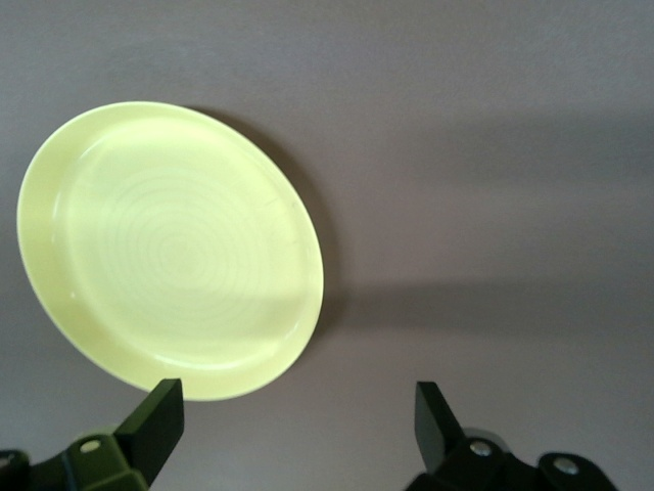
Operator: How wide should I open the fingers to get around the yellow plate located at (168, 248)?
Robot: 18.5 centimeters
